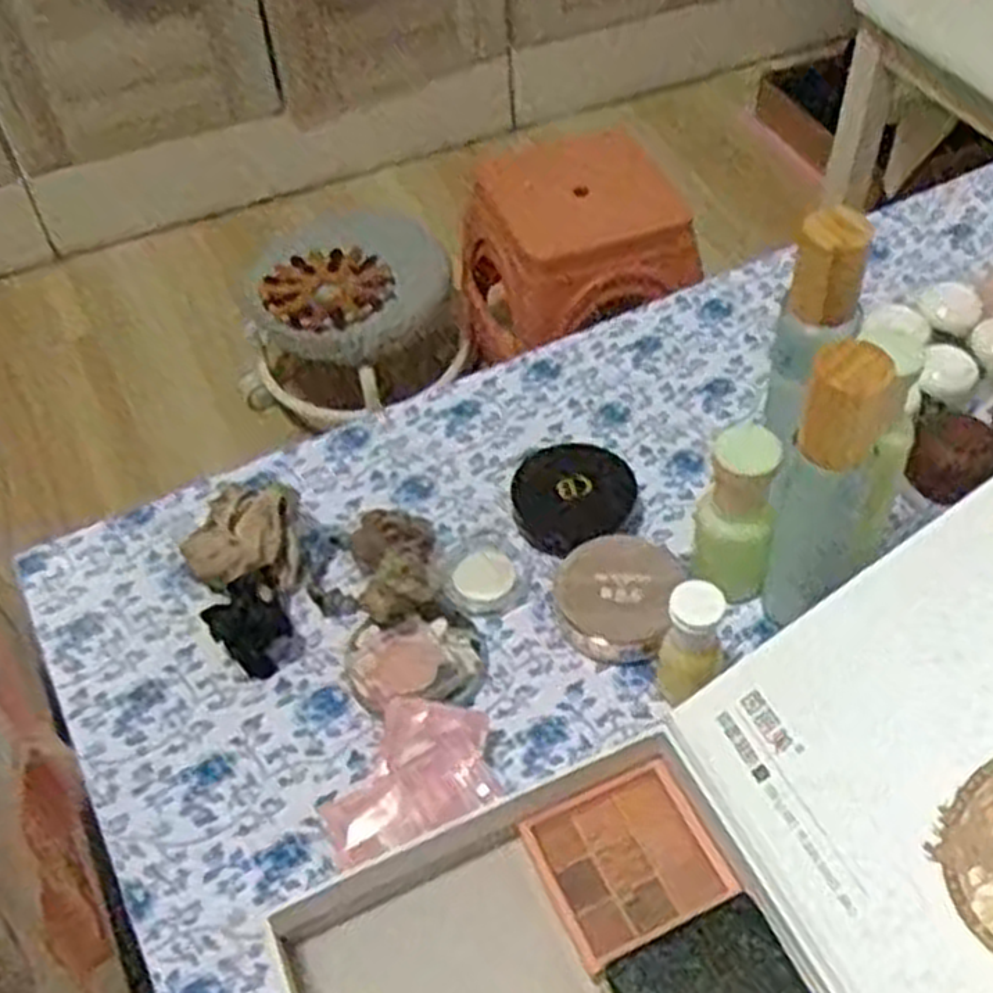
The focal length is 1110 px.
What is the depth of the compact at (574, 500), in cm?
63.8
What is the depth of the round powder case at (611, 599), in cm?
58.1
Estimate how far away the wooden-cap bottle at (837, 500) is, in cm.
52.0
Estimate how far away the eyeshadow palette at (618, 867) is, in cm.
48.4
